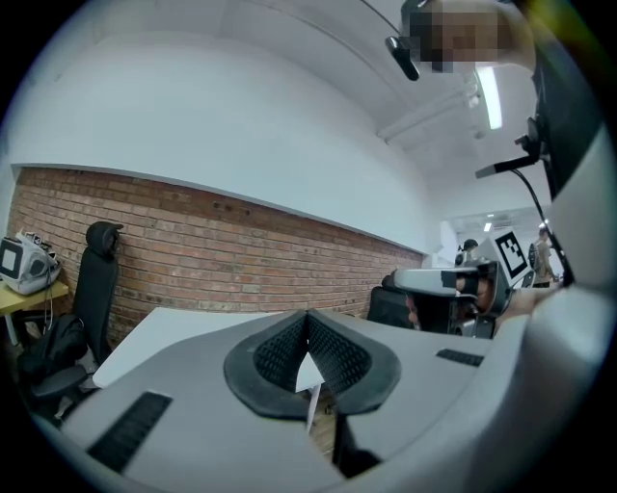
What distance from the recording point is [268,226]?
92.3 cm

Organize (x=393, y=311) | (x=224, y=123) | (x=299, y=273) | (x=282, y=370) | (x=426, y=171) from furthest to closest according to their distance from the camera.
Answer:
(x=426, y=171) > (x=393, y=311) > (x=299, y=273) > (x=224, y=123) > (x=282, y=370)

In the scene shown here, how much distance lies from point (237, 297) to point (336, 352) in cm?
89.4

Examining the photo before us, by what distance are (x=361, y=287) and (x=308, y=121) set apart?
1559 millimetres

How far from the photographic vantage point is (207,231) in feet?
2.404

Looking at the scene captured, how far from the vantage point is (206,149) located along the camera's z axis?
0.589m

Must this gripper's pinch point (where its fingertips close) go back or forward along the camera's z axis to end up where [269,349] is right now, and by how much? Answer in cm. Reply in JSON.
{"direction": "back", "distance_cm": 4.1}

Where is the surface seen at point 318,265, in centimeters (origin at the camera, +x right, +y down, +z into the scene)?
(9.0, 16.1, 112.3)

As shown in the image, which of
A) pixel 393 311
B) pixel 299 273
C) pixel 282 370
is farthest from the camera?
pixel 393 311

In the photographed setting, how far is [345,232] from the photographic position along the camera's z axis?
4.208 feet

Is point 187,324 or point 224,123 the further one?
point 224,123

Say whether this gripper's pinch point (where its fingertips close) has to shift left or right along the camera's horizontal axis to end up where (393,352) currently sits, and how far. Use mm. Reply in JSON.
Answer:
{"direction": "right", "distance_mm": 33}

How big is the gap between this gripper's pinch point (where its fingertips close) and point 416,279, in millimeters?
120

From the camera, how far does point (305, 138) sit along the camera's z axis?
907mm

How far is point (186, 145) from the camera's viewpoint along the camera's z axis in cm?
53.0

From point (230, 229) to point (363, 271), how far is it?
125.8cm

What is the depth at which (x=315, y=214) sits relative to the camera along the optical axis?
0.949 metres

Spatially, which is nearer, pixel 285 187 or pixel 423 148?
pixel 285 187

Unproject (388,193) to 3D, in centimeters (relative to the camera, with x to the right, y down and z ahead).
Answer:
(91.3, -58.3, 147.0)

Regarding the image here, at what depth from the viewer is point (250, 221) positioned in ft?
2.829

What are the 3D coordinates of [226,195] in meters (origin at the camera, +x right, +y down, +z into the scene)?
(-0.483, -0.292, 0.783)

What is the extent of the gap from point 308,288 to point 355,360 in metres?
1.050

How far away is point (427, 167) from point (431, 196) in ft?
2.462

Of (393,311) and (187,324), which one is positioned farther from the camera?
(393,311)

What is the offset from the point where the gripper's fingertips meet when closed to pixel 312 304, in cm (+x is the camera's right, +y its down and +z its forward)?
(3.8, 41.8, 97.9)

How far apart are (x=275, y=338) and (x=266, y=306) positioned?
936 mm

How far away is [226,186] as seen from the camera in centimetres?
65.9
